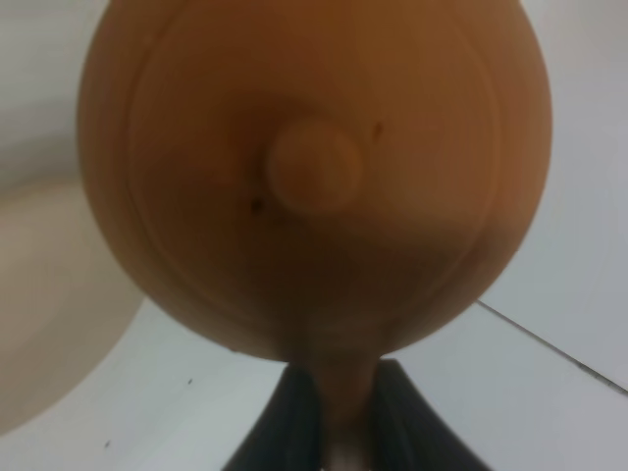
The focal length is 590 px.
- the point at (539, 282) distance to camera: 0.46 metres
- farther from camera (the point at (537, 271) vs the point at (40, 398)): the point at (537, 271)
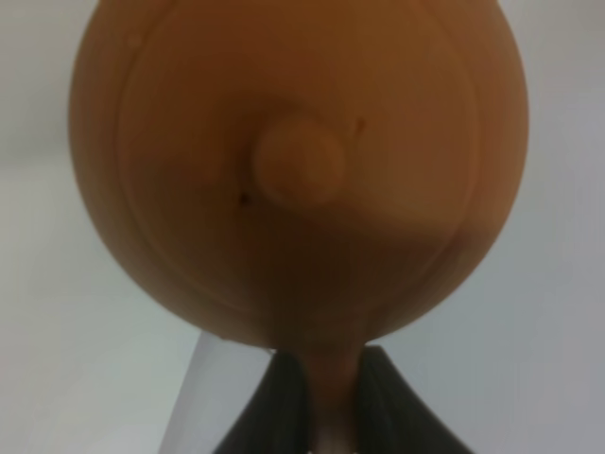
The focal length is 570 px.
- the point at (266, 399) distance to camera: 0.09 metres
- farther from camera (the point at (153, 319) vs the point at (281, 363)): the point at (153, 319)
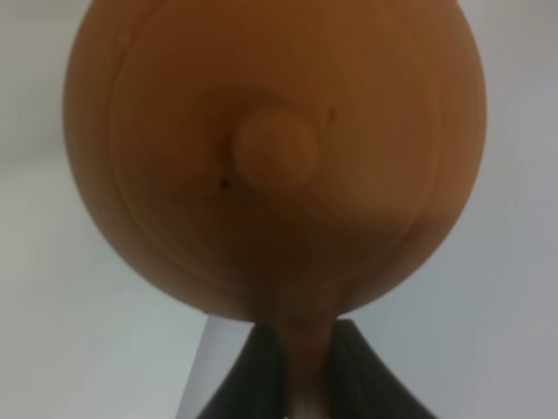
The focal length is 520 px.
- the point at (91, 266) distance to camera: 0.26 metres
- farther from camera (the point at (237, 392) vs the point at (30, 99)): the point at (30, 99)
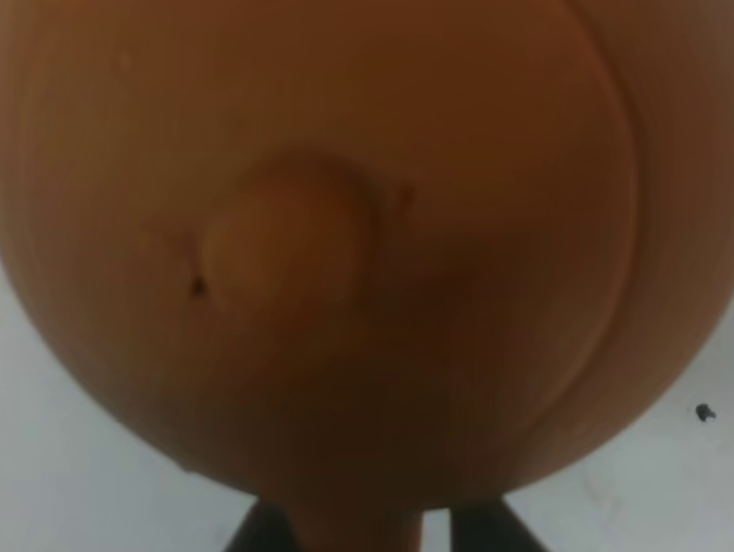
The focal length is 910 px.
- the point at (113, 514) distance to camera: 0.17 metres
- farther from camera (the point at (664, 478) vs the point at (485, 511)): the point at (664, 478)
